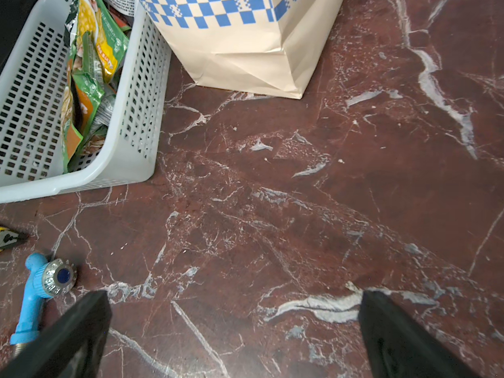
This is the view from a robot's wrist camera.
> What side-to-side motion aligns the claw with the white perforated plastic basket at pixel [11, 164] (centimetres)? Reply in plain English.
31.7 centimetres to the left to line up with the white perforated plastic basket at pixel [11, 164].
> Give the along-axis distance from the fingertip plane to the white perforated plastic basket at pixel [11, 164]. Measure in centimetres. Reply in plain English.
The white perforated plastic basket at pixel [11, 164]: 27.2 centimetres.
